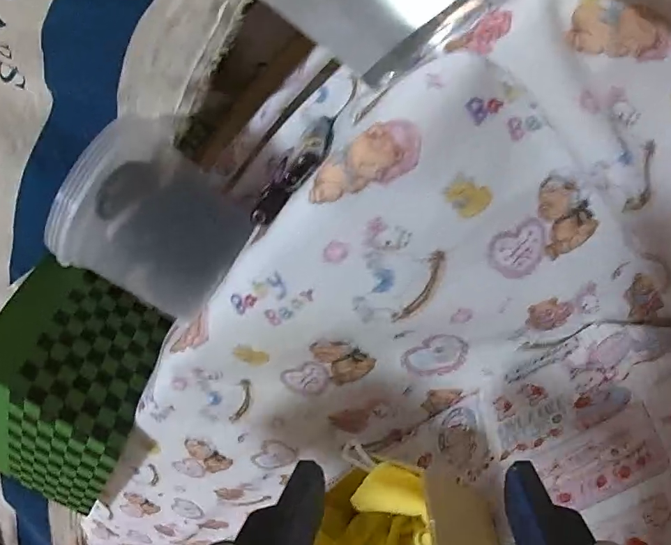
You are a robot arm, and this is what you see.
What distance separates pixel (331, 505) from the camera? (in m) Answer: 0.217 meters
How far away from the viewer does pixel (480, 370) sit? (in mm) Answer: 217 millimeters
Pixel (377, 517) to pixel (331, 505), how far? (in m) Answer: 0.031 meters
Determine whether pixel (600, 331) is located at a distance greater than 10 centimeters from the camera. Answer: yes
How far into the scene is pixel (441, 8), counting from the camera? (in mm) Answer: 165 millimeters
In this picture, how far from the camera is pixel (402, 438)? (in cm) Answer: 24.6 centimeters
